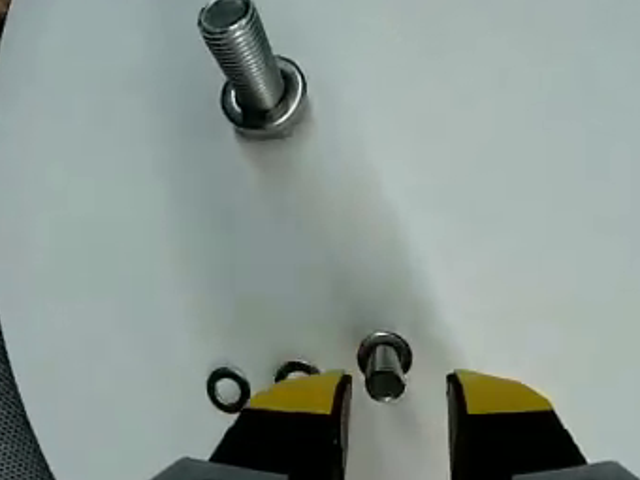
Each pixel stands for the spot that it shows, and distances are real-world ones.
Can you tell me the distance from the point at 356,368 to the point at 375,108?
110mm

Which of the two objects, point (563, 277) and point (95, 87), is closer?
point (563, 277)

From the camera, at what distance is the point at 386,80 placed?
6.62 inches

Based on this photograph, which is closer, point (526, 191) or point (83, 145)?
point (526, 191)

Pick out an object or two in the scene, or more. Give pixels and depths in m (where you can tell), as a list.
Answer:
- silver threaded steel stud [247,59]: 0.122 m
- round white table [639,91]: 0.150 m
- small shiny metal washer [366,352]

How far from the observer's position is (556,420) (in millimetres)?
74

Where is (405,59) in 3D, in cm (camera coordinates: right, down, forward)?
(3.9, -8.5, 16.9)

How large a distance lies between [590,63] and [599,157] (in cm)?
5.6

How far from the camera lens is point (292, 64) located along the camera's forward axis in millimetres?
157

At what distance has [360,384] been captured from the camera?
0.488ft

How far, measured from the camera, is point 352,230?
159 mm

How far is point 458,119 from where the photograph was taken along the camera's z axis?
0.16 meters

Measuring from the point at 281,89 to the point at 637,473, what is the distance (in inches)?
9.62

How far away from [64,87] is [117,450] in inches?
8.13

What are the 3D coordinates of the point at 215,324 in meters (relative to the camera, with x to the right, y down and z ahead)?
(-0.044, 0.036, 0.160)

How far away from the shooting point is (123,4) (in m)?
0.20

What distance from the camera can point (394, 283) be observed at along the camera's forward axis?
6.04 inches
